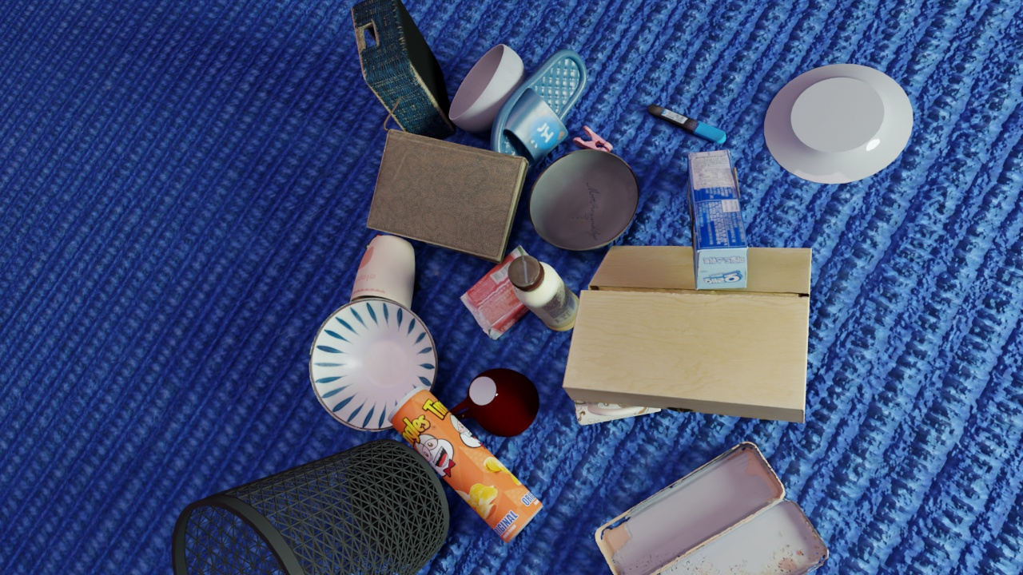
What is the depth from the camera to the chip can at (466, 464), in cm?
90.1
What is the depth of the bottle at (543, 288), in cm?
91.1
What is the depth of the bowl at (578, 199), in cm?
98.9
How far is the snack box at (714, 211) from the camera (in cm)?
86.2
